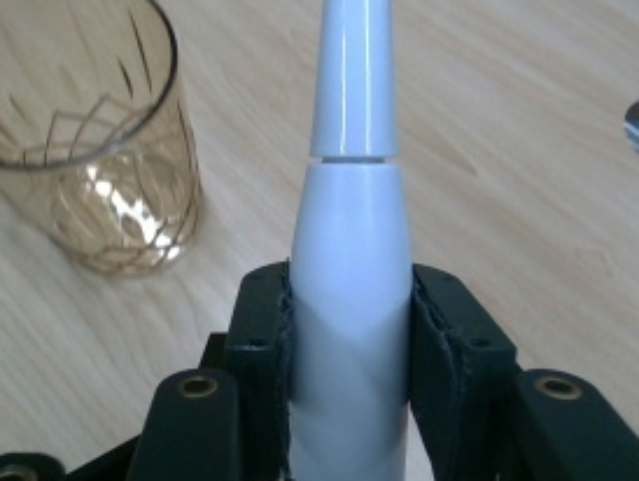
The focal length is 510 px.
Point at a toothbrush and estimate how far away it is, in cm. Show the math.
Pixel: (348, 262)
Edge pixels: (290, 272), (411, 273)
Size in the image = √((411 − 290)² + (273 − 272)²) = 121 px
True size ≈ 2.2 cm
Distance = focal length × true size ÷ size in the image = 510 × 2.2 ÷ 121 = 9.3 cm
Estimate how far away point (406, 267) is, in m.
0.09
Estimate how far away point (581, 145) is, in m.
0.28
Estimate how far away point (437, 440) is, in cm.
8.1
